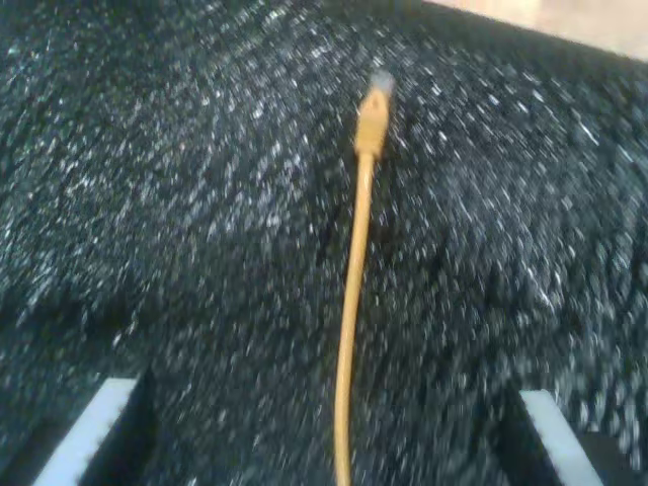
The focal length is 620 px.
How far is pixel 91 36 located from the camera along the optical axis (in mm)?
298

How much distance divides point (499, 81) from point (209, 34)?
13.7 centimetres

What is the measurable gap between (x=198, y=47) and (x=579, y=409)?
237 millimetres

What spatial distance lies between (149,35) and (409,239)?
157mm

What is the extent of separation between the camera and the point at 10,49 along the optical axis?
0.991 ft

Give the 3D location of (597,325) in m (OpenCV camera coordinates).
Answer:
(0.116, 0.037, 0.270)

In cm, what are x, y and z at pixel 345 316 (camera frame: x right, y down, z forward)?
(0.6, 3.4, 27.7)

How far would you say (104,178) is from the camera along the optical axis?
292mm

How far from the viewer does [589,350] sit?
26.9 cm

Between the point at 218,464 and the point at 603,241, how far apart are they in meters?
0.198

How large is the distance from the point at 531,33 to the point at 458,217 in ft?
0.307

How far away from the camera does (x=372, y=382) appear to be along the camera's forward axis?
27.5 centimetres

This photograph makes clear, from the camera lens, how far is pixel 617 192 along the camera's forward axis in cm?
27.5

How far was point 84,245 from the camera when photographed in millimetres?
291

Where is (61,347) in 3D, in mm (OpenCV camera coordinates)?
(-125, 50, 289)

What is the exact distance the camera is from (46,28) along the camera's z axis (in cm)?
30.1

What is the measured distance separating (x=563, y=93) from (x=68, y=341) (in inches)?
10.01

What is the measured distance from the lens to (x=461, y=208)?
278mm
